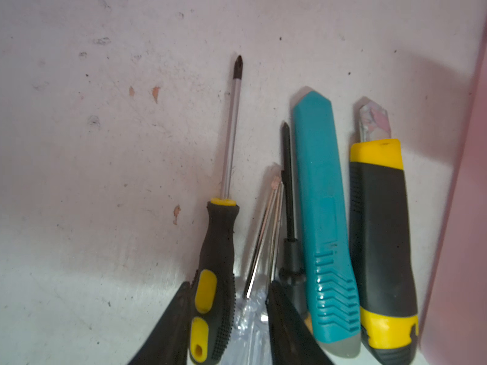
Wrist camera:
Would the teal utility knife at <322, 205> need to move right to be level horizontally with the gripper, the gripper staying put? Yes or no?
no

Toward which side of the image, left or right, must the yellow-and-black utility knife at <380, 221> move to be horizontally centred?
left

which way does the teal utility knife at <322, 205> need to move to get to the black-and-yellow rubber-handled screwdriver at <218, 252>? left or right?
left

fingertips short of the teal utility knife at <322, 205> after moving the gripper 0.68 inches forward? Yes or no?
yes

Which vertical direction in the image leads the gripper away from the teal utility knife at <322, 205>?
down

